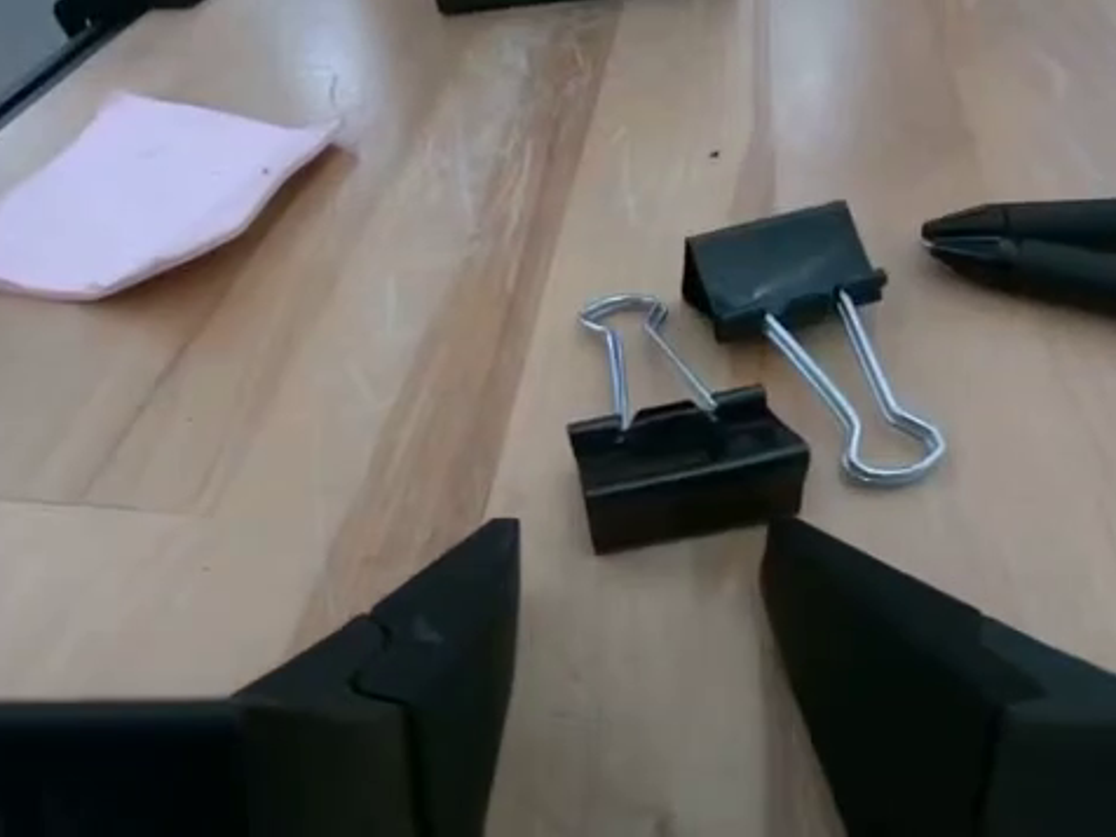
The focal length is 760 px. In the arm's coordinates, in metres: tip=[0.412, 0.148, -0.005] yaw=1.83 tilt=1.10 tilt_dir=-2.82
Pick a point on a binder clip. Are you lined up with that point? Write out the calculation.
Binder clip: pixel (690, 465)
Going straight down, the gripper lands at: (645, 548)
Offset right in the image ≈ 0.007 m
Offset up in the image ≈ 0.008 m
Image right, in the arm's axes = (cos(yaw), sin(yaw)) = (cos(1.83), sin(1.83)) = (-0.256, 0.967)
Image up, in the arm's axes = (-sin(yaw), cos(yaw)) = (-0.967, -0.256)
Move = offset right × image right + offset up × image up = 0.007 × (-0.256, 0.967) + 0.008 × (-0.967, -0.256) = (-0.010, 0.005) m
New position = tip + move = (0.412, 0.148) + (-0.010, 0.005) = (0.402, 0.153) m
Distance to move = √((-0.010)² + 0.005²) = 0.011 m
Lined up (within 0.02 m)? 0.011 < 0.02, so yes
